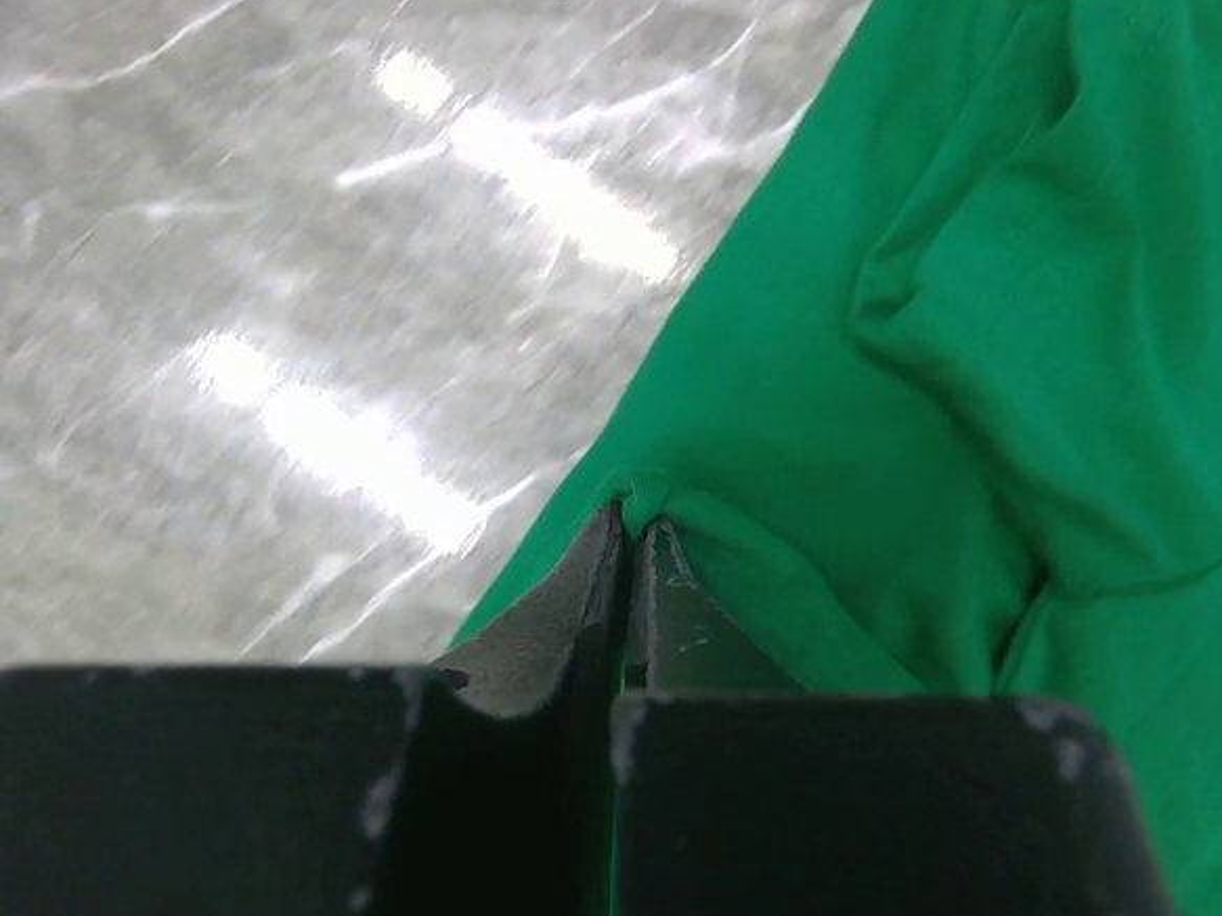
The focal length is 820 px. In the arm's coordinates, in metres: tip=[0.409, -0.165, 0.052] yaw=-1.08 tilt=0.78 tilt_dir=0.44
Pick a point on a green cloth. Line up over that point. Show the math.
Green cloth: pixel (979, 422)
Going straight down, the gripper lands at: (634, 495)
Gap right in the image ≈ 0.072 m
Gap up in the image ≈ 0.018 m
Image right, in the arm's axes = (cos(yaw), sin(yaw)) = (cos(-1.08), sin(-1.08)) = (0.471, -0.882)
Image up, in the arm's axes = (-sin(yaw), cos(yaw)) = (0.882, 0.471)
Move = gap right * image right + gap up * image up = 0.072 * (0.471, -0.882) + 0.018 * (0.882, 0.471) = (0.050, -0.055) m
Goal = tip + move = (0.409, -0.165) + (0.050, -0.055) = (0.459, -0.220) m
Length of the move = sqrt(0.050^2 + (-0.055)^2) = 0.074 m
Lined up already (within 0.02 m)? 0.074 >= 0.02, so no
